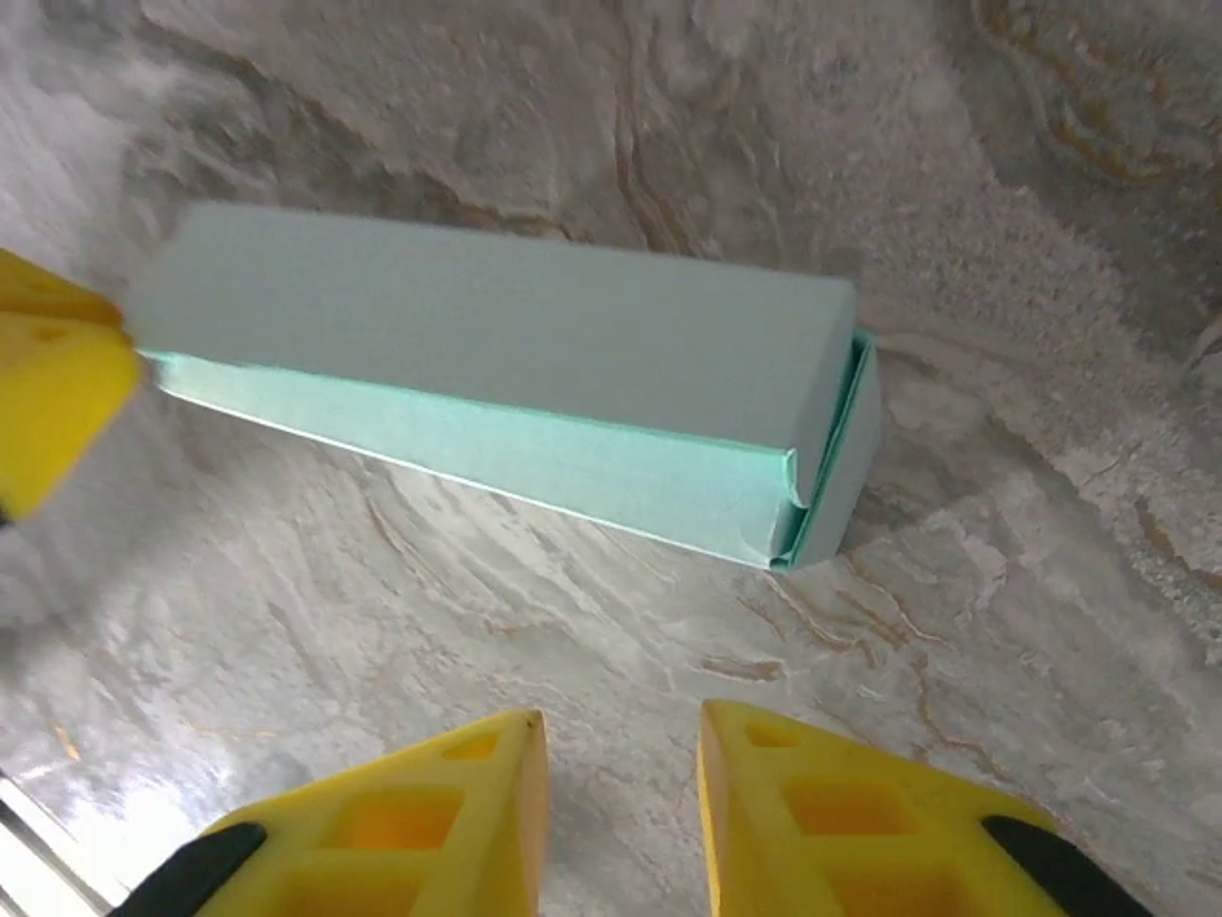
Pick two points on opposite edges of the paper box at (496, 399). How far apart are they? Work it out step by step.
Real size ~ 4.7 cm
Opposite edges: (485, 486), (519, 240)
Size in the image = sqrt((519 - 485)**2 + (486 - 240)**2) = 248 px
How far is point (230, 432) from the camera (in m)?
0.30
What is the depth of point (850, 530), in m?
0.21
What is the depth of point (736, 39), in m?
0.24
